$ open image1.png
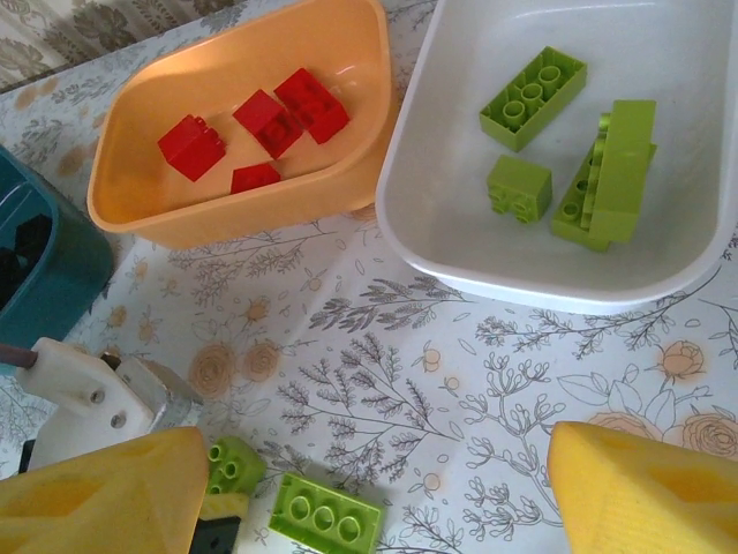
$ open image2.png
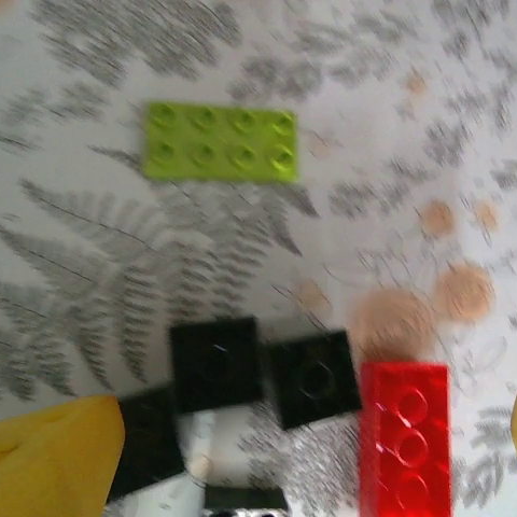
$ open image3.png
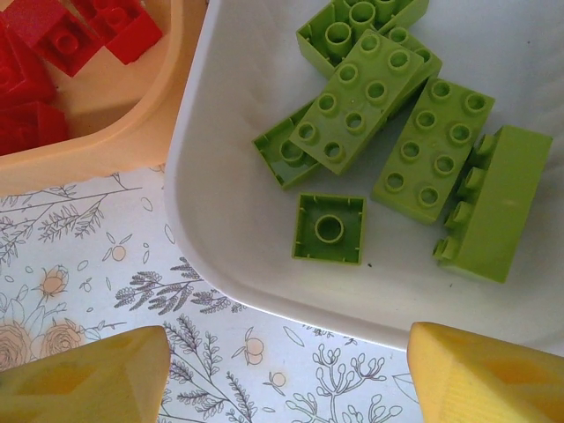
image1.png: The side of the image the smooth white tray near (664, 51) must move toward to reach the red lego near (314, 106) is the left.
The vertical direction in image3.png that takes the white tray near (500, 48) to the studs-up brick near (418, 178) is down.
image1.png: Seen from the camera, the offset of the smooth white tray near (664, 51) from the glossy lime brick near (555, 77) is 71mm right, 18mm up and 2mm forward.
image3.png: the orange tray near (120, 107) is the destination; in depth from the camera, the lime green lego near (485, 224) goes farther
